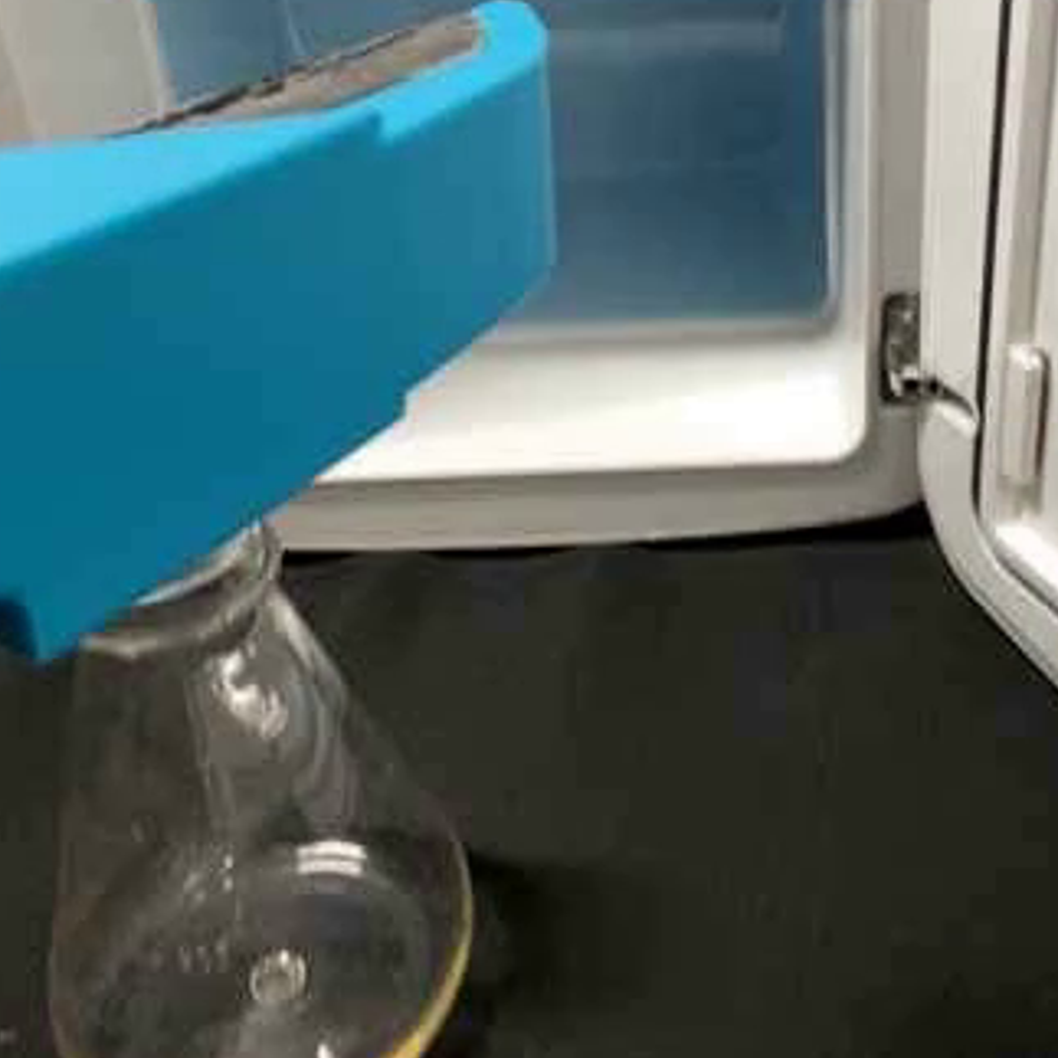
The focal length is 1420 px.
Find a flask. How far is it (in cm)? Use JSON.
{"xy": [253, 876], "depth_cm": 26.7}
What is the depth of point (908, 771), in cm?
33.1
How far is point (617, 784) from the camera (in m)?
0.336
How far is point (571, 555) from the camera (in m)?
0.414
